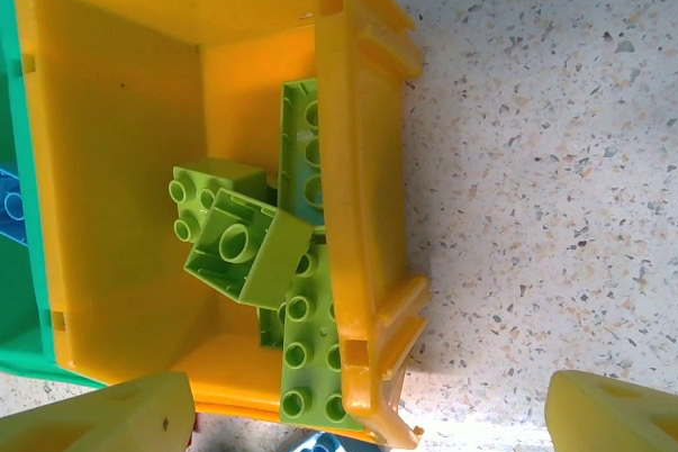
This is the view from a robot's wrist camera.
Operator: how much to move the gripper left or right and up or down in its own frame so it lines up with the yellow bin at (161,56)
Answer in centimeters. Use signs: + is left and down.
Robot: (8.8, -5.6)
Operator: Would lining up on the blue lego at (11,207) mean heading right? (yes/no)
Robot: No.
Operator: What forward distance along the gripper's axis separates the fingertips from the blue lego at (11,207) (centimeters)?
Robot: 12.0
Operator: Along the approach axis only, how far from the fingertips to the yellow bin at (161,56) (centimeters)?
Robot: 13.3
